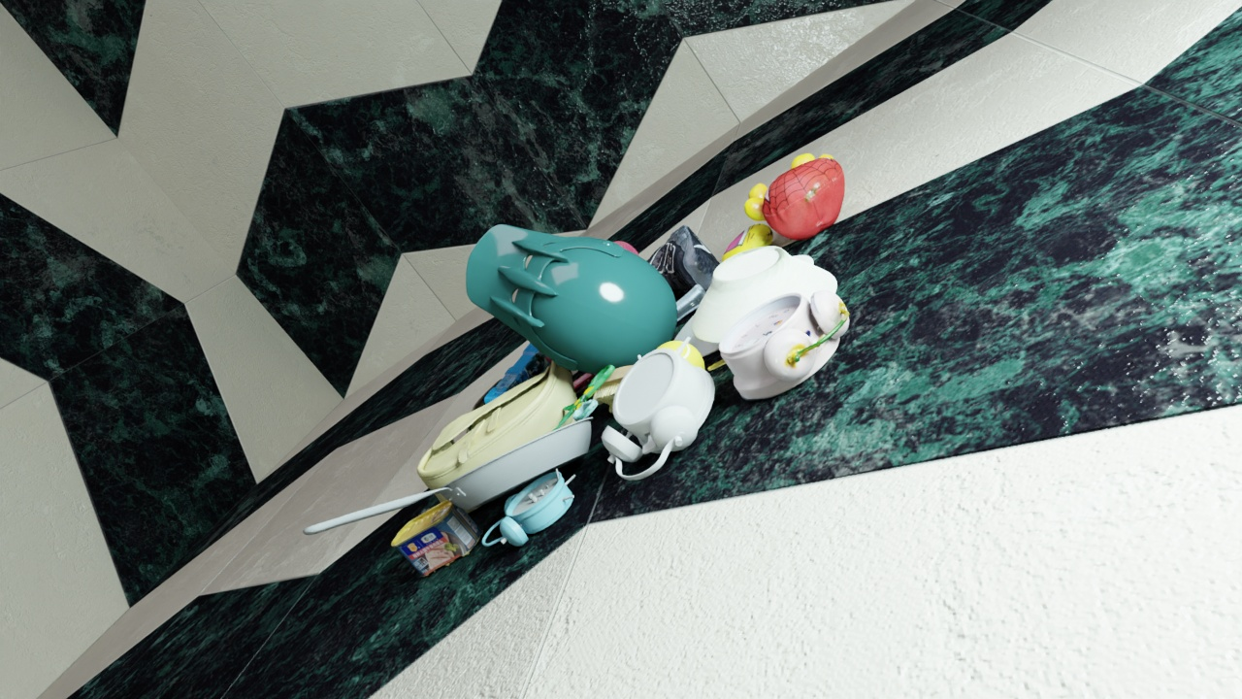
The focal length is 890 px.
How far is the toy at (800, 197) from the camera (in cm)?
129.3
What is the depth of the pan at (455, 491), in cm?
99.7
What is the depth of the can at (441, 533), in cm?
108.9
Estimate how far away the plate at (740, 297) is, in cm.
119.0
